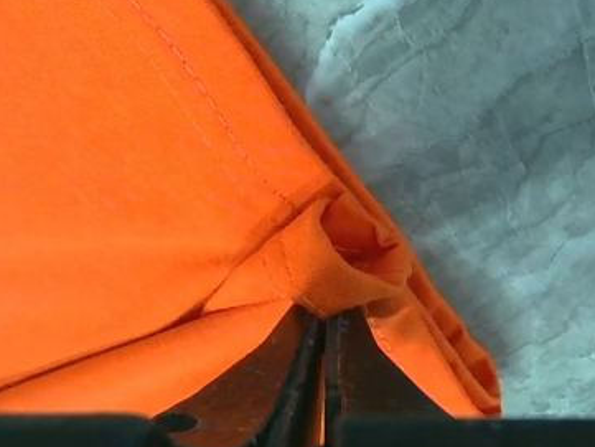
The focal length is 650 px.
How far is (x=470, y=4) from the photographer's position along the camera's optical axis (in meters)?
0.11

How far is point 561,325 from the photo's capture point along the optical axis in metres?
0.16

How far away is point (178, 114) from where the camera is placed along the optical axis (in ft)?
0.43

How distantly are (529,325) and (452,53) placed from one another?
78 millimetres

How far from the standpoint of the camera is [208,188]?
14.2cm

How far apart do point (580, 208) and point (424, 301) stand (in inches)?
1.64

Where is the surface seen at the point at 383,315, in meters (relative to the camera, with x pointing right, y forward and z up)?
(0.019, 0.140, -0.020)

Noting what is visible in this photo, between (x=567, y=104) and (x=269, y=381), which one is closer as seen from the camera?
(x=269, y=381)

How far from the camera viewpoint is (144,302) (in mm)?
167

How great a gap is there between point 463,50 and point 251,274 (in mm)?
70

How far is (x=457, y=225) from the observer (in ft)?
0.48

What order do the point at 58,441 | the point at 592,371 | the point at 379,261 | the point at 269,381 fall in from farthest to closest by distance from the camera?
the point at 592,371 → the point at 379,261 → the point at 269,381 → the point at 58,441

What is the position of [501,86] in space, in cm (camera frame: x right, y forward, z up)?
(4.0, 12.3, 2.7)

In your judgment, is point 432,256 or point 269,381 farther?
point 432,256

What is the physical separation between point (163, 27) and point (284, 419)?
0.253ft

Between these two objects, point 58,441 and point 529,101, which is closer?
point 58,441

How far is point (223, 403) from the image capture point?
0.08 metres

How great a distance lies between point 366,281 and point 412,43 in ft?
0.16

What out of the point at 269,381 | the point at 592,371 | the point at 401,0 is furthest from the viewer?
the point at 592,371

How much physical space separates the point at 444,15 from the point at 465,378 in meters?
0.09

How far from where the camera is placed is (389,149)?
0.446 feet

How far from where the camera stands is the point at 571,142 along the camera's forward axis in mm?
129

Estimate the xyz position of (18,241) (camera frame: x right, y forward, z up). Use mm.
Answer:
(-66, 160, -4)
